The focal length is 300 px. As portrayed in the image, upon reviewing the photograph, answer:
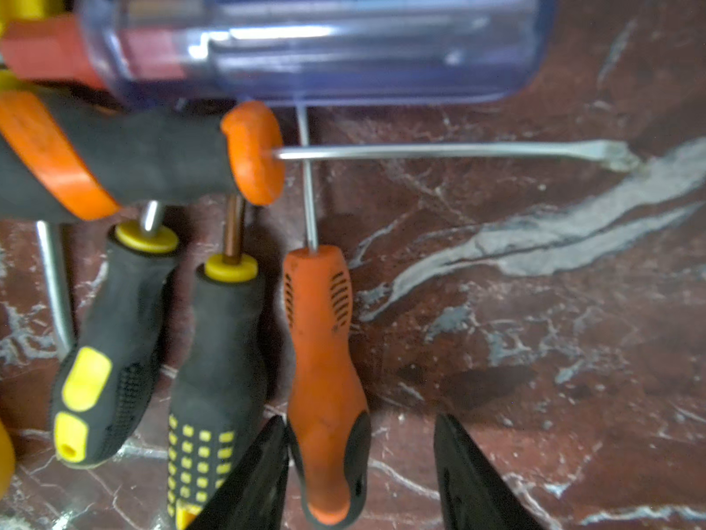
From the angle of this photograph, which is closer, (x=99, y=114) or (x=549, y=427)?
(x=99, y=114)

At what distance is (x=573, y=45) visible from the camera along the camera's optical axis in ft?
0.207

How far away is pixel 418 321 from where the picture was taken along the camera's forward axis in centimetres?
9.2

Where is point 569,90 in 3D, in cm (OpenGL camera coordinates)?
(5.0, 3.7, -6.6)

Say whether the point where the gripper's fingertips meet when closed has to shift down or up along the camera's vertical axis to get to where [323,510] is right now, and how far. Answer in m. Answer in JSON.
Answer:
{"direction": "down", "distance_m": 0.017}

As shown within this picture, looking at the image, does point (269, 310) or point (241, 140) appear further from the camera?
point (269, 310)

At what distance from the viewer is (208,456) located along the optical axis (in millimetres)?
88

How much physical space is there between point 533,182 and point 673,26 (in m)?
0.037

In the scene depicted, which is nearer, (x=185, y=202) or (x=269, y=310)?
(x=185, y=202)

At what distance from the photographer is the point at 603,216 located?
74mm

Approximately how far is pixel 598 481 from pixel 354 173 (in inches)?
5.10

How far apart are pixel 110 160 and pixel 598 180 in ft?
0.359

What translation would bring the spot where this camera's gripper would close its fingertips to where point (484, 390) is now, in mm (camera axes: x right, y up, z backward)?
(40, 11, -1)

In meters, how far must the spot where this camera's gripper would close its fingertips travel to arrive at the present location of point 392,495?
0.046

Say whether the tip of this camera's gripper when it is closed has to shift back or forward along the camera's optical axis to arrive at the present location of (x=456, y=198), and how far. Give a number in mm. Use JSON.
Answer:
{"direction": "back", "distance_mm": 18}

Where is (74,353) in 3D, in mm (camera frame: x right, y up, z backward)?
(-82, -24, -91)

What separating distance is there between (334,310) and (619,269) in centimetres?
7.8

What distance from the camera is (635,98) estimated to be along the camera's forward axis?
0.212 ft

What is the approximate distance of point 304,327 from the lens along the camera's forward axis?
0.261ft

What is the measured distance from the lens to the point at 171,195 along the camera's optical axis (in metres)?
0.064

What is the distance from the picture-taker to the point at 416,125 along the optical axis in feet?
0.241

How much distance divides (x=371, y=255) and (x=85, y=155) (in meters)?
0.066

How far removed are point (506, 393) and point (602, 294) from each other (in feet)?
0.131

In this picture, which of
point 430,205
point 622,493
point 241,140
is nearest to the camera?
point 241,140

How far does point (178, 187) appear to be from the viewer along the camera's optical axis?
0.062m

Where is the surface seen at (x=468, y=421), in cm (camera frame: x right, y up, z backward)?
(4.0, -5.0, -10.2)

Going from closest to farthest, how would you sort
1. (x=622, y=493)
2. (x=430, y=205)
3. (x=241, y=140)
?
(x=241, y=140), (x=430, y=205), (x=622, y=493)
